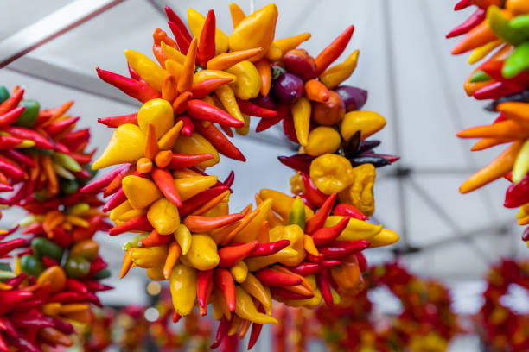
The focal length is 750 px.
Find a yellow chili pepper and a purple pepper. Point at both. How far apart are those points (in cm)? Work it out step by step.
Yellow chili pepper: pixel (354, 229), depth: about 63.8 cm
Purple pepper: pixel (352, 97), depth: about 70.7 cm
Offset across the image: about 12.0 cm
Depth offset = 70.7 - 63.8 = 6.9 cm
Distance = sqrt(offset across the image^2 + depth offset^2) = sqrt(12.0^2 + 6.9^2) = 13.8 cm
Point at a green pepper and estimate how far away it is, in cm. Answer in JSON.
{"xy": [297, 213], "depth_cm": 65.4}
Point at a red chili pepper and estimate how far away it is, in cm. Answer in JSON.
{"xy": [129, 85], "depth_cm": 58.7}
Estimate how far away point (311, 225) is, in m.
0.65
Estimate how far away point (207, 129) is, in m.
0.60
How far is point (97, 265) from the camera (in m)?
0.83
